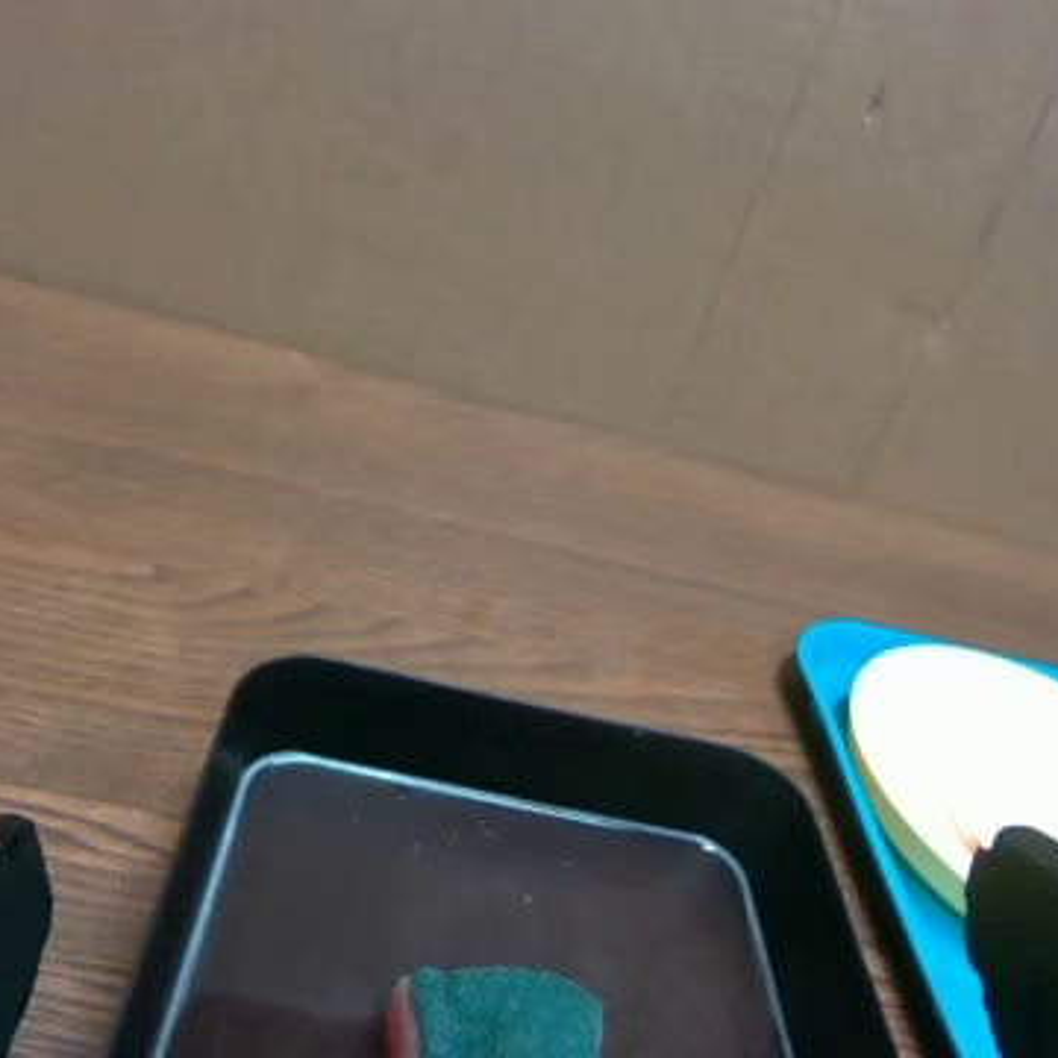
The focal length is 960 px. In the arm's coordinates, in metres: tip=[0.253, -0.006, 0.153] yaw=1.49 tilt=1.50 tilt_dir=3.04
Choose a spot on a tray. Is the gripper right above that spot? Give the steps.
Tray: pixel (439, 827)
Where the gripper would land: below the image
Offset right in the image ~ 0.025 m
Offset up in the image ~ 0.152 m
Image right, in the arm's axes = (cos(yaw), sin(yaw)) = (cos(1.49), sin(1.49)) = (0.081, 0.997)
Image up, in the arm's axes = (-sin(yaw), cos(yaw)) = (-0.997, 0.081)
Move = offset right * image right + offset up * image up = 0.025 * (0.081, 0.997) + 0.152 * (-0.997, 0.081) = (-0.150, 0.037) m
Goal = tip + move = (0.253, -0.006) + (-0.150, 0.037) = (0.103, 0.031) m
Distance to move = sqrt((-0.150)**2 + 0.037**2) = 0.154 m
Lined up (within 0.02 m)? 0.154 >= 0.02, so no
